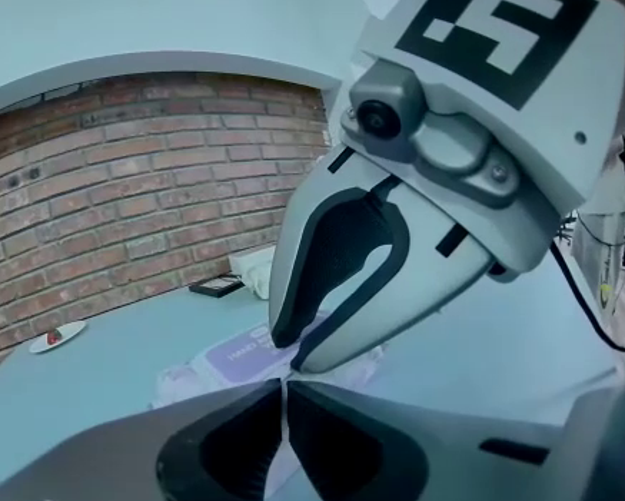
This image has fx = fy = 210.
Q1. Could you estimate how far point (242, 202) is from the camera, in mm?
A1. 685 millimeters

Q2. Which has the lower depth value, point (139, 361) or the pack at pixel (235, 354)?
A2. The pack at pixel (235, 354)

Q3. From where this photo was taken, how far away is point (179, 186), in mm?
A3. 556 millimeters

